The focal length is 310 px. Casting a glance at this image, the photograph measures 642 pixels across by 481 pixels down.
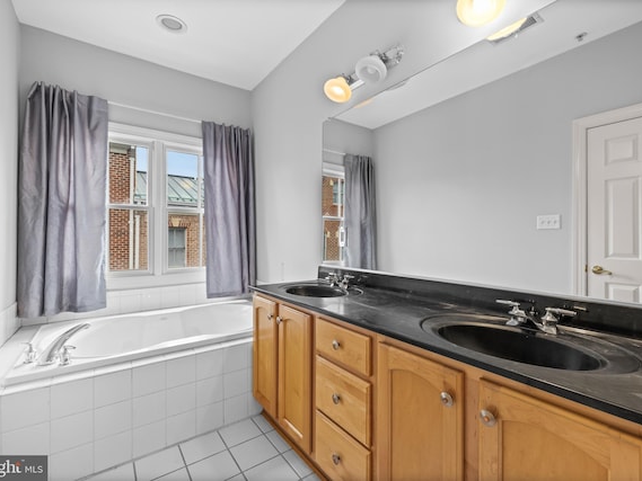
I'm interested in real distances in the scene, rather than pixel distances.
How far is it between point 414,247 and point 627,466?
3.69 feet

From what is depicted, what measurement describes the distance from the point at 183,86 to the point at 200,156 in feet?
2.02

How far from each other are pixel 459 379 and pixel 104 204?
2.71m

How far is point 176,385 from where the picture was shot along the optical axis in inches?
71.4

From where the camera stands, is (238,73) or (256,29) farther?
(238,73)

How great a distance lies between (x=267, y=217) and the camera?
2.95 metres

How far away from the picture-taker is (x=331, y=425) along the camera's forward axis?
1357mm

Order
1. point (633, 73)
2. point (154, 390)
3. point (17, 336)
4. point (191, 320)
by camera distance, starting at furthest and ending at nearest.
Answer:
point (191, 320) → point (17, 336) → point (154, 390) → point (633, 73)

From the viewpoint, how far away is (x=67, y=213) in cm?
232

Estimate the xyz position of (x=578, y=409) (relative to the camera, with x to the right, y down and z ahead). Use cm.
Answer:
(54, 35, 63)

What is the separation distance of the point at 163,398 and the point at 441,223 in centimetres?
178

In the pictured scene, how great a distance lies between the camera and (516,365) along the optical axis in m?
0.74

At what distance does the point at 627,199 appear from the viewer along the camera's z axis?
907mm

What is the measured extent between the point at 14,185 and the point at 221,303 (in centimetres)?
168

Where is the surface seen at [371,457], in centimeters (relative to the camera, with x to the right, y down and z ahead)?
(19, 82, 116)

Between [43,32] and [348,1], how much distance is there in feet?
7.25

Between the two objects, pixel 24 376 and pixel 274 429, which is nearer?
pixel 24 376

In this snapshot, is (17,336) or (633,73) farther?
(17,336)

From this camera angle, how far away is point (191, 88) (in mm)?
2897

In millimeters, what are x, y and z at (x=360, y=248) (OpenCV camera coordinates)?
(249, 50, 1940)

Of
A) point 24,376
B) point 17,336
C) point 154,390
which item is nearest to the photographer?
point 24,376

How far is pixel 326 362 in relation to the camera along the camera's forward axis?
53.9 inches

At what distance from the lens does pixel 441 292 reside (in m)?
1.47
